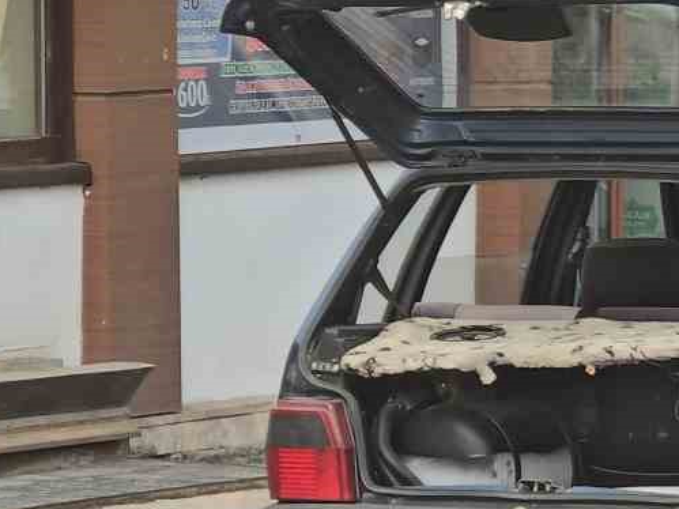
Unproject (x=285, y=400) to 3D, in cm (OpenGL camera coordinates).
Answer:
(-14, -39, -906)

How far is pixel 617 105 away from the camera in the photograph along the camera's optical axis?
29.5 feet

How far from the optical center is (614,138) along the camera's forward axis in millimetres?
8889

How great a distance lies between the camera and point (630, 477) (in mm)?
9165

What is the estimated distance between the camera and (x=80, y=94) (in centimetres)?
1431

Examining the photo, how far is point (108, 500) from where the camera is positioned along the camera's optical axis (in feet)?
42.0

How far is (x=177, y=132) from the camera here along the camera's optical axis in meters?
14.8

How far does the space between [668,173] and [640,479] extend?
0.87 m

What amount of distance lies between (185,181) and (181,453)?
1.31m

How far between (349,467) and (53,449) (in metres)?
4.86

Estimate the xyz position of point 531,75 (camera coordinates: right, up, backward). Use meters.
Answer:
(0.50, 0.47, -9.02)

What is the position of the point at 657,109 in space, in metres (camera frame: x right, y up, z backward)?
(0.83, 0.38, -8.88)

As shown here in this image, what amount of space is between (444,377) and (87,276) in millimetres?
5338

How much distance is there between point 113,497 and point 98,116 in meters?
2.07

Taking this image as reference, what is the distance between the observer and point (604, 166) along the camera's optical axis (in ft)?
29.0

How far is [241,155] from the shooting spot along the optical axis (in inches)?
600

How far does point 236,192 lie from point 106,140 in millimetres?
1088

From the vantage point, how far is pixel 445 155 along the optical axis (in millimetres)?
9203
